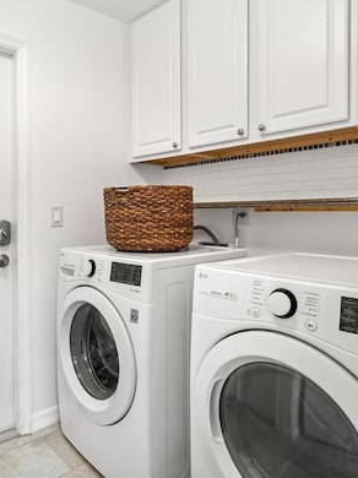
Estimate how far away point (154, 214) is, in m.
1.653
